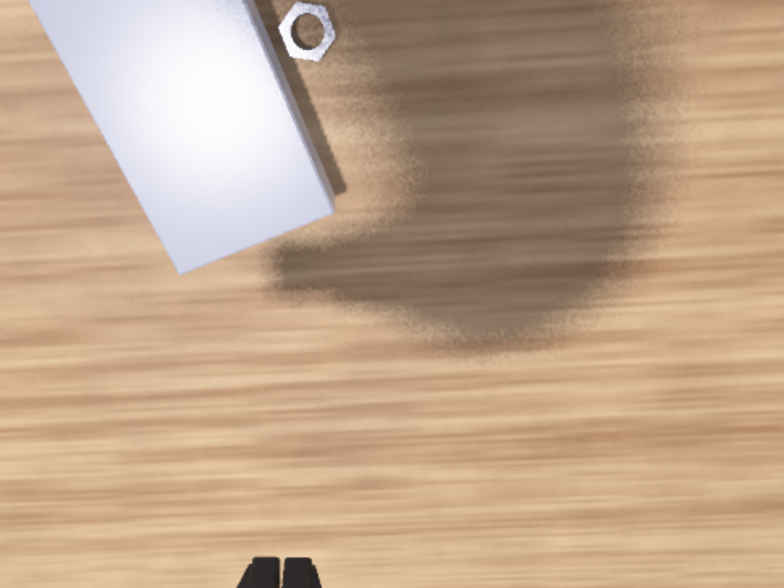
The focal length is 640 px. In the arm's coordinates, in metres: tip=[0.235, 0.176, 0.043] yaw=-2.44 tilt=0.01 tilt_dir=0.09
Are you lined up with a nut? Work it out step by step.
Nut: pixel (290, 37)
Going straight down, the gripper lands at: (311, 304)
Offset right in the image ≈ -0.007 m
Offset up in the image ≈ 0.097 m
Image right, in the arm's axes = (cos(yaw), sin(yaw)) = (cos(-2.44), sin(-2.44)) = (-0.764, -0.645)
Image up, in the arm's axes = (-sin(yaw), cos(yaw)) = (0.645, -0.764)
Move = offset right · image right + offset up · image up = -0.007 · (-0.764, -0.645) + 0.097 · (0.645, -0.764) = (0.068, -0.070) m
Goal = tip + move = (0.235, 0.176) + (0.068, -0.070) = (0.303, 0.106) m
Distance to move = √(0.068² + (-0.070)²) = 0.098 m
Lined up (within 0.02 m)? 0.098 ≥ 0.02, so no
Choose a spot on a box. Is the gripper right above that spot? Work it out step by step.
Box: pixel (162, 50)
Going straight down, the gripper lands at: (311, 304)
Offset right in the image ≈ -0.044 m
Offset up in the image ≈ 0.094 m
Image right, in the arm's axes = (cos(yaw), sin(yaw)) = (cos(-2.44), sin(-2.44)) = (-0.764, -0.645)
Image up, in the arm's axes = (-sin(yaw), cos(yaw)) = (0.645, -0.764)
Move = offset right · image right + offset up · image up = -0.044 · (-0.764, -0.645) + 0.094 · (0.645, -0.764) = (0.094, -0.043) m
Goal = tip + move = (0.235, 0.176) + (0.094, -0.043) = (0.329, 0.133) m
Distance to move = √(0.094² + (-0.043)²) = 0.103 m
Lined up (within 0.02 m)? 0.103 ≥ 0.02, so no
